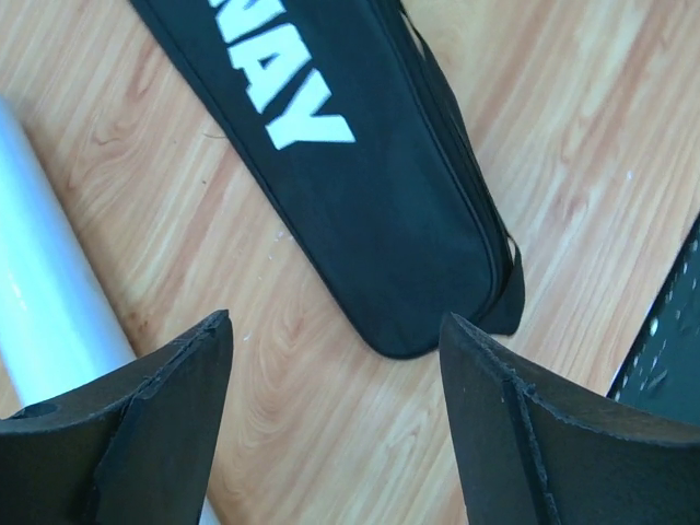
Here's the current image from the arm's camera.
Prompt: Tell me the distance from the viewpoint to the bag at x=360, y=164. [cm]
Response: 26.4 cm.

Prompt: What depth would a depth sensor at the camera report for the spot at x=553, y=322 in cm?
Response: 26.5 cm.

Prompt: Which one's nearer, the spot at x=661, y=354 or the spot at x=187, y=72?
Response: The spot at x=661, y=354.

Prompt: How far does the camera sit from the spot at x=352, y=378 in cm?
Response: 28.4 cm.

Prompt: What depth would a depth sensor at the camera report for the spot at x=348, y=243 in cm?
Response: 26.4 cm.

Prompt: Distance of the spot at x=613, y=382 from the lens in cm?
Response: 25.6 cm.

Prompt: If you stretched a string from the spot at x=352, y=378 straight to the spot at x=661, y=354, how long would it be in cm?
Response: 16.8 cm.

